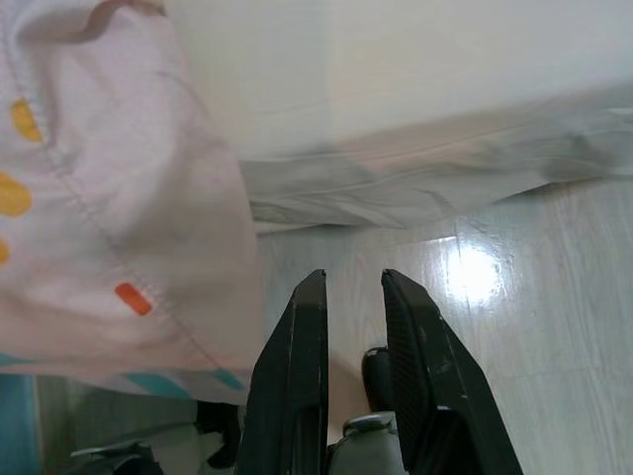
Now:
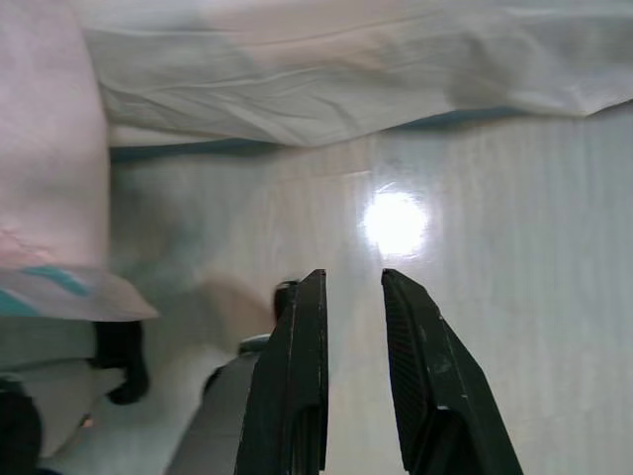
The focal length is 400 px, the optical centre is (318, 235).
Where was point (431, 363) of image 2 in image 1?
on the gripper
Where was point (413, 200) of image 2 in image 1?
[502, 264]
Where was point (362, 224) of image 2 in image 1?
[450, 290]
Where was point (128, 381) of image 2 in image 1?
[225, 445]
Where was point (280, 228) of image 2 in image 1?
[367, 295]
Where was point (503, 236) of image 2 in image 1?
[609, 300]
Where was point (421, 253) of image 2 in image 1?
[515, 319]
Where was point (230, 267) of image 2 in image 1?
hidden
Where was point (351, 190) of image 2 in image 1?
[437, 256]
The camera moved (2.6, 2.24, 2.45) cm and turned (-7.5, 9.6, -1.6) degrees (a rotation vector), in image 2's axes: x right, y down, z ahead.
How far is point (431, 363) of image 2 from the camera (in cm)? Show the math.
Match in image 1: it moves with the camera, so can't triangulate
Depth by eye ~ 7.3 cm
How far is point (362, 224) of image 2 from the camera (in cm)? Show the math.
Match in image 1: (450, 290)
Lens distortion: small
With the camera's turn undone = (450, 290) rotated by (7.5, -9.6, 1.6) degrees = (377, 239)
Parallax in x = 377 - 362 = 15 px
Pixels from centre = 377 - 318 = 59 px
Depth = (focal length * move right - pixels from centre * move ahead) / parallax = (400 * 2.6 - 59 * 2.45) / 15 = (1040 - 144.55) / 15 = 895.45 / 15 = 59.7 cm
